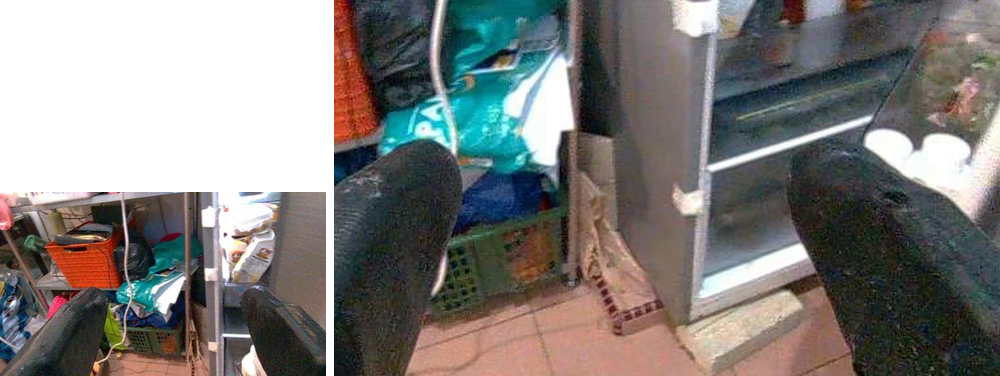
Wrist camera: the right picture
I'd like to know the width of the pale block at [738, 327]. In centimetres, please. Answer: 7.7 centimeters
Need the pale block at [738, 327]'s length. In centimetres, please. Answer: 21.4 centimeters
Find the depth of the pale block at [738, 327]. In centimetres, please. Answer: 87.2 centimeters
